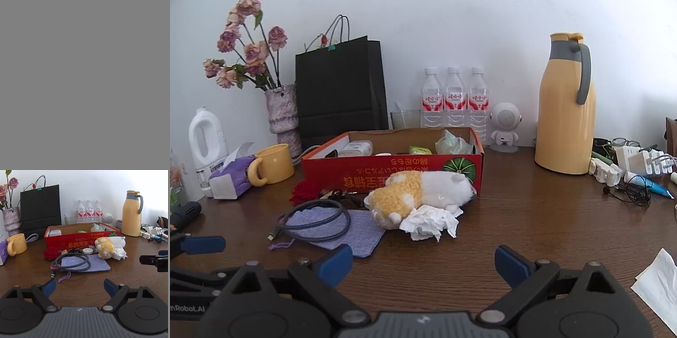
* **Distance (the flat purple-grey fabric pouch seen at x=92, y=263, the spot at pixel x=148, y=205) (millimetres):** 944
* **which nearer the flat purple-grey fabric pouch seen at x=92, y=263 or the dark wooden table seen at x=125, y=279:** dark wooden table
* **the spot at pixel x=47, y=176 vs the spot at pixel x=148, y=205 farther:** spot at pixel x=148, y=205
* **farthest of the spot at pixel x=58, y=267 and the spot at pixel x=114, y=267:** spot at pixel x=114, y=267
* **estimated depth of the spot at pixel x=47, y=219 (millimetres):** 525
